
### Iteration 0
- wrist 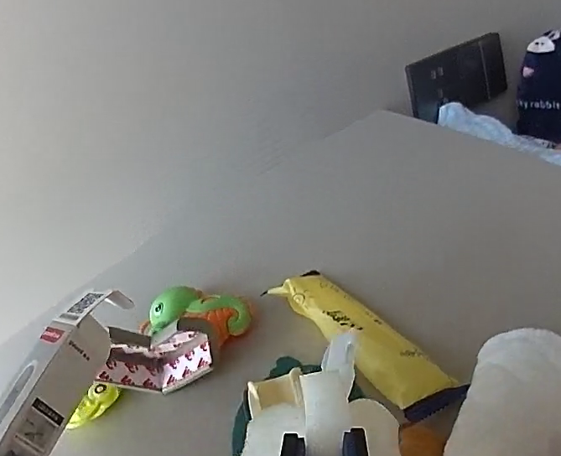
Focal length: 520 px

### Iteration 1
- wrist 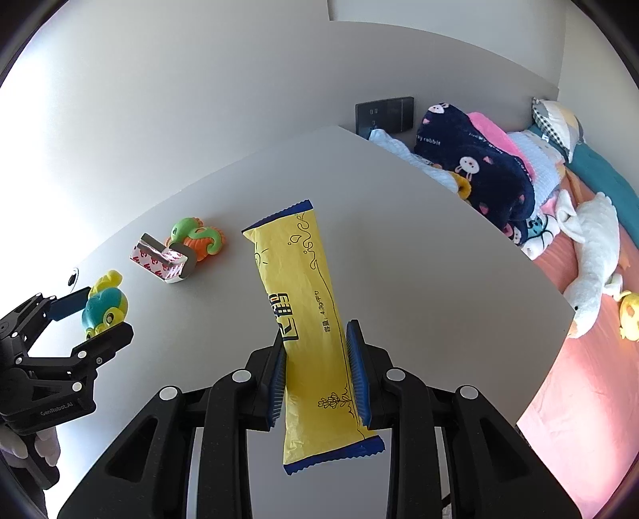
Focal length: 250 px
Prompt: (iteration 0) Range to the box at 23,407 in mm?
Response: 182 millimetres

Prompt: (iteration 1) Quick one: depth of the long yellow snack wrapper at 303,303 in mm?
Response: 117 millimetres

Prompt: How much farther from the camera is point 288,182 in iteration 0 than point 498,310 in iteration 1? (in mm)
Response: 305 millimetres

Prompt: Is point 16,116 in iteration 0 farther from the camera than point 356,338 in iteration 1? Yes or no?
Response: Yes

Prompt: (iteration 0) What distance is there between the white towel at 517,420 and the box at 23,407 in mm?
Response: 206 millimetres

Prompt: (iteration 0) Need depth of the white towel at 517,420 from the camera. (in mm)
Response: 187 millimetres

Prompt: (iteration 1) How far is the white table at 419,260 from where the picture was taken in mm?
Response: 227 millimetres

